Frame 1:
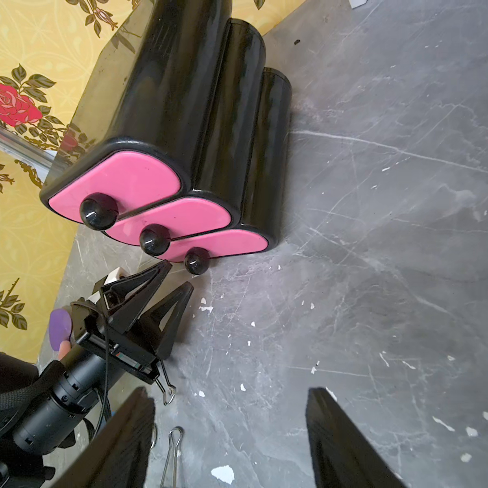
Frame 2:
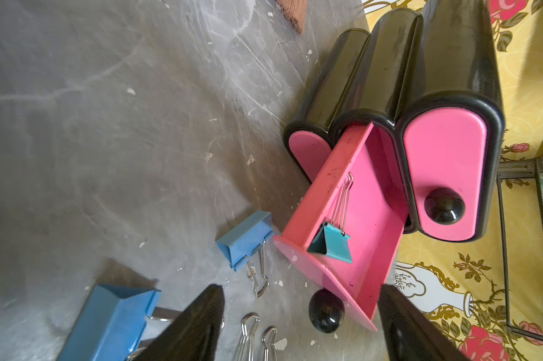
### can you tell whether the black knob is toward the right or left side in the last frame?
Right

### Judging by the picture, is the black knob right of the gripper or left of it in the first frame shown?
Left

